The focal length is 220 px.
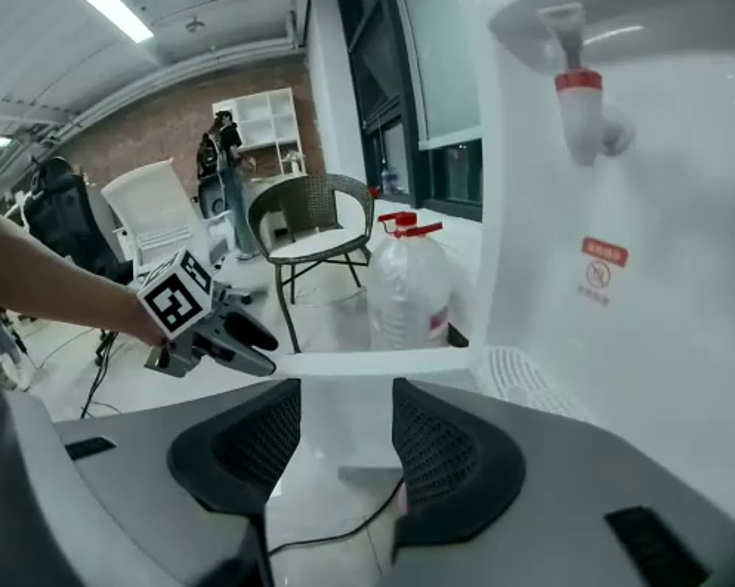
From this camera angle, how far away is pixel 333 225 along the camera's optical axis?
1.073m

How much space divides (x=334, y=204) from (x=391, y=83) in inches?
49.77

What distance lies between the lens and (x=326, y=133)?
210.6 centimetres

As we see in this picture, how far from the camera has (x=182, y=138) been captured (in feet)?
6.573

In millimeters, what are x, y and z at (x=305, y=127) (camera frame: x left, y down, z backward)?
(823, -2218, -2449)

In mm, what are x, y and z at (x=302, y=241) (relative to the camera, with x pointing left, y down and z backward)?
(286, -225, -933)

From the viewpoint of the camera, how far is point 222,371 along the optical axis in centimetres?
85.6

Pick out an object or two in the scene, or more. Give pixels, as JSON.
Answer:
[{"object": "red tap", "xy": [577, 82]}]

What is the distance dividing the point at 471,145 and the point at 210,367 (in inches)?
64.26

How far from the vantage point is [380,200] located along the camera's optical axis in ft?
6.432

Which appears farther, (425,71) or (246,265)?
(246,265)

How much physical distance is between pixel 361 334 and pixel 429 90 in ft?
4.484

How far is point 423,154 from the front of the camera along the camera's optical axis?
1.188m

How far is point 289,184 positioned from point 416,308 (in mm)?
864

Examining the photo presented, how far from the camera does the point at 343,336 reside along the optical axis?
1000 mm

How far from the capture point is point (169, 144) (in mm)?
1966

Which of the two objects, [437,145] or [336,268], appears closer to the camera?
[437,145]

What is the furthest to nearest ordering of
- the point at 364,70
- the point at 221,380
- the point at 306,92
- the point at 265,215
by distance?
1. the point at 306,92
2. the point at 364,70
3. the point at 265,215
4. the point at 221,380
